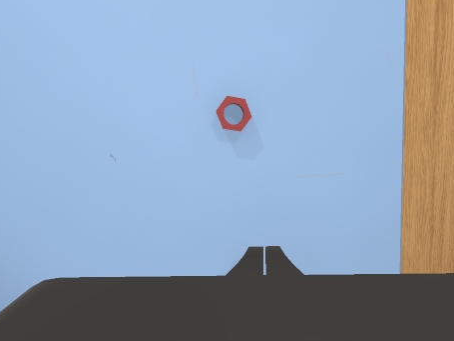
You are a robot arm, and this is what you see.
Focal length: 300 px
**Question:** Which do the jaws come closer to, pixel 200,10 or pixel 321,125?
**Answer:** pixel 321,125

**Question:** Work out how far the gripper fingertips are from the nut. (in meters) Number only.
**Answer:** 0.058

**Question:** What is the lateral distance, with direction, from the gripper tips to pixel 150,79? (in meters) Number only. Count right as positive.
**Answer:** -0.047

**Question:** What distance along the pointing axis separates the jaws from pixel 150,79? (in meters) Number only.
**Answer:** 0.014

